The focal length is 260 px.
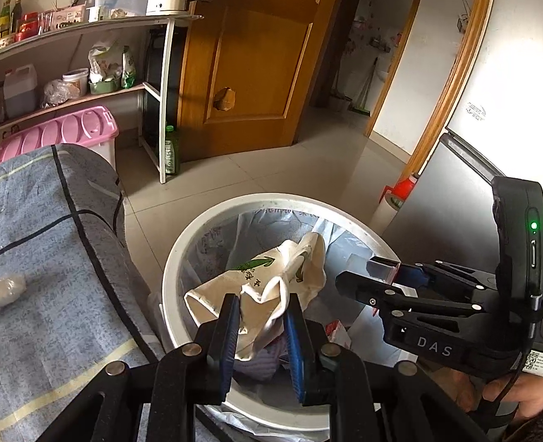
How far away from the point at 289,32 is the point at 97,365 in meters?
1.41

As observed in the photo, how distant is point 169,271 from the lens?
0.612 ft

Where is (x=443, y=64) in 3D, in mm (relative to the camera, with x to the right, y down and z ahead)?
(1486, -1369, 1500)

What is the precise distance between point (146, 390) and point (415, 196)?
702 millimetres

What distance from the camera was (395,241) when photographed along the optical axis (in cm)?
68.1

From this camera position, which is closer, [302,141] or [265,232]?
[265,232]

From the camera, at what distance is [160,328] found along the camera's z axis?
166 mm

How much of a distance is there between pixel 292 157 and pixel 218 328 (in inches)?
59.98

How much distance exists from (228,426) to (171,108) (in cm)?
122.0

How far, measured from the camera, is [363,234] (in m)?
0.28

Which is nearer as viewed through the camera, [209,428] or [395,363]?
[209,428]

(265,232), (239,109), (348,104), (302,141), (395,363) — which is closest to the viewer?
(395,363)

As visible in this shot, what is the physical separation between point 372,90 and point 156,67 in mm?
3170

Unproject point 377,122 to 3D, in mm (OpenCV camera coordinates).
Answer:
(1043, -973, 2211)

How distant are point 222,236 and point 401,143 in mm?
2391

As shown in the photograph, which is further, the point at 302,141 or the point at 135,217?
the point at 302,141

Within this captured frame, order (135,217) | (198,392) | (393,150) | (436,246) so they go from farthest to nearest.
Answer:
(393,150), (135,217), (436,246), (198,392)

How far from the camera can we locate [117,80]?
83.4 cm

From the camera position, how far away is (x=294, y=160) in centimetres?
151.6

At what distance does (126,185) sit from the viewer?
99.9 cm

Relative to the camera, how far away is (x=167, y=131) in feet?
3.18

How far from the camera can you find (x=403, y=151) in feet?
6.97

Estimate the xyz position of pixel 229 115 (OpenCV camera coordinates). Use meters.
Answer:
(-0.207, -0.535, 1.196)
